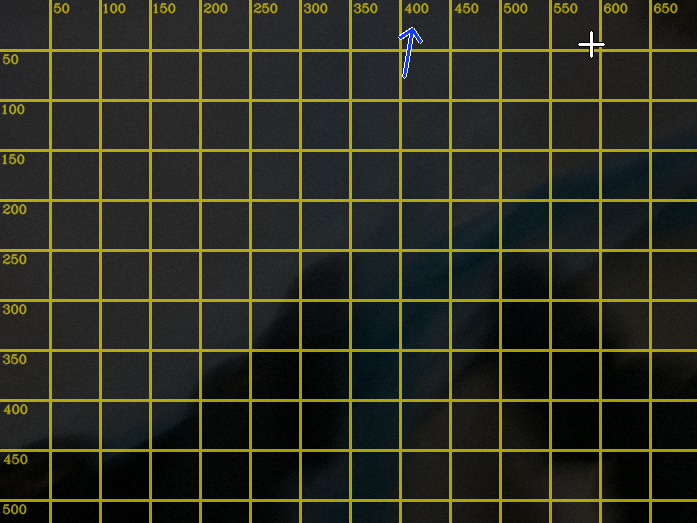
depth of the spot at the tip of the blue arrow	18 cm
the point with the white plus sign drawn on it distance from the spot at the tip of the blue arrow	7 cm
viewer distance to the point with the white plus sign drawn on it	17 cm
